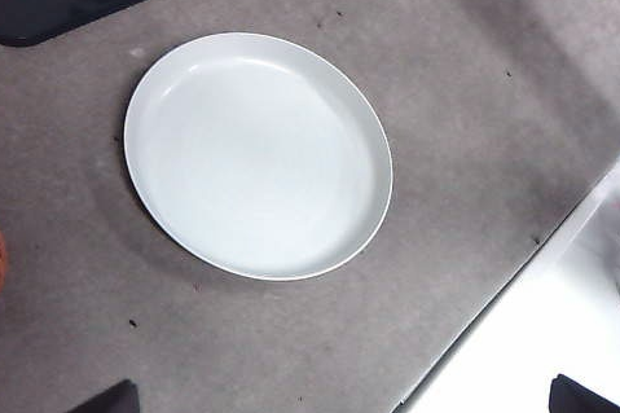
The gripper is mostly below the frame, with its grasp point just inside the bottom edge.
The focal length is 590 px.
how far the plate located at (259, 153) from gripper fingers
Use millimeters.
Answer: Around 316 mm, I'd say.
